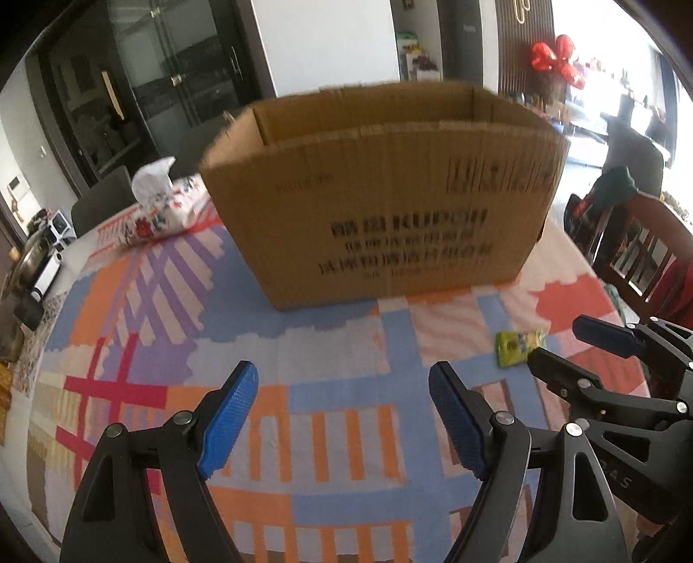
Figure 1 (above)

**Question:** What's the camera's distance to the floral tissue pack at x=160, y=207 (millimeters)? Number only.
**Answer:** 327

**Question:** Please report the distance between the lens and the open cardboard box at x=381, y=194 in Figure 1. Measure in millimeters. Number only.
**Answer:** 139

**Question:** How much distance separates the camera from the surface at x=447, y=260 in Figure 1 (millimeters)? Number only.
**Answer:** 188

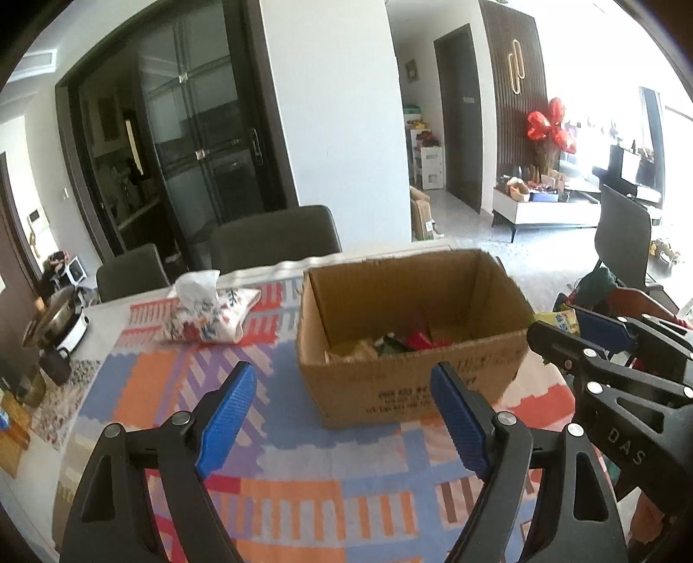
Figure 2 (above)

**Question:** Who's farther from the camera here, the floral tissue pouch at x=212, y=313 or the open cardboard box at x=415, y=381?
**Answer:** floral tissue pouch

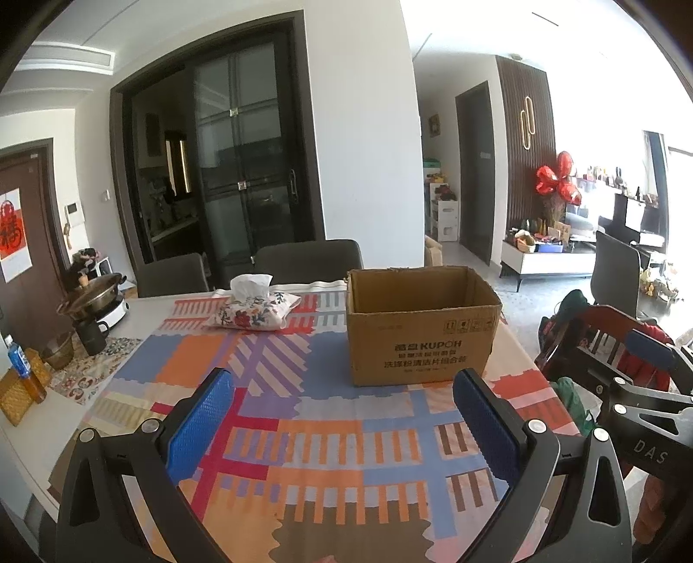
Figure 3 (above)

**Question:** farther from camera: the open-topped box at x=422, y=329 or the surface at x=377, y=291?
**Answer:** surface at x=377, y=291

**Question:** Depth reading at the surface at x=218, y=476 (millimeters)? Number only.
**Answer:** 274

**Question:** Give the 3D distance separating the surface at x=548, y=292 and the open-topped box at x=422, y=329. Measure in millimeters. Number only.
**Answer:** 2468

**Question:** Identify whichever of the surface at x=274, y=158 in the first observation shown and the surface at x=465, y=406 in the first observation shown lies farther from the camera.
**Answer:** surface at x=274, y=158 in the first observation shown

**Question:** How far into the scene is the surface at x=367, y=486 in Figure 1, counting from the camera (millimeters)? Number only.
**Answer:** 141

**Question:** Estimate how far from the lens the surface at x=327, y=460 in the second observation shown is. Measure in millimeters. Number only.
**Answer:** 273

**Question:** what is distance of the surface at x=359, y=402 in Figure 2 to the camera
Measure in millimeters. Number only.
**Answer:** 255

